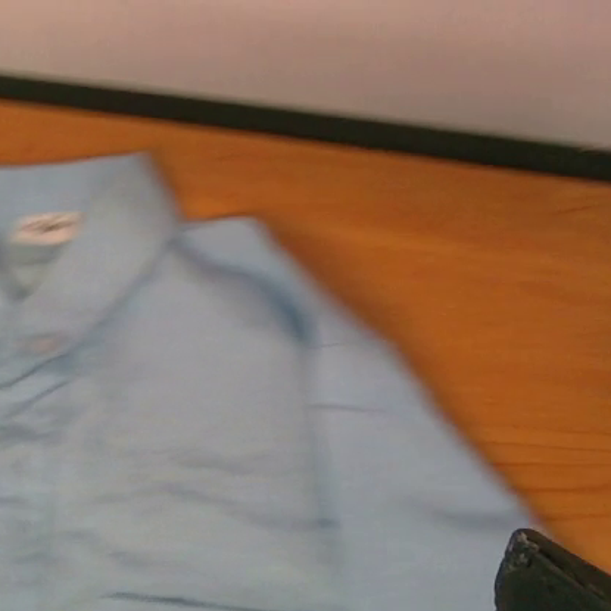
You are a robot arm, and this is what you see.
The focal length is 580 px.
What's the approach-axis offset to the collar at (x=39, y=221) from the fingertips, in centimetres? 25.0
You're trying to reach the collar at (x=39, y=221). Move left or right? left
